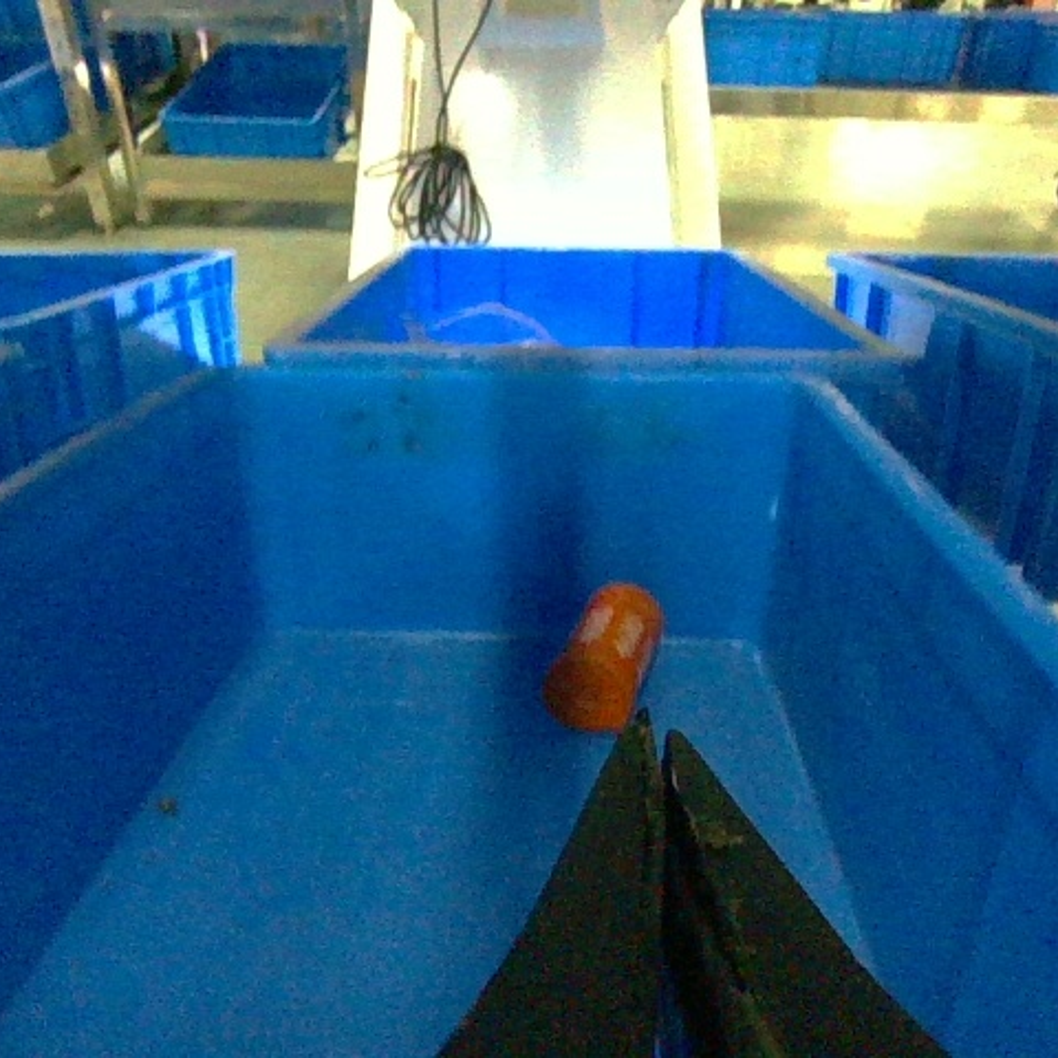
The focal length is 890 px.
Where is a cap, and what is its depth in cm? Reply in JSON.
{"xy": [607, 653], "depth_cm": 41.2}
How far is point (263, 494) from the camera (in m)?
0.476
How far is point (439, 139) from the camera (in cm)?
100.1
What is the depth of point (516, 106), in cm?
104.5
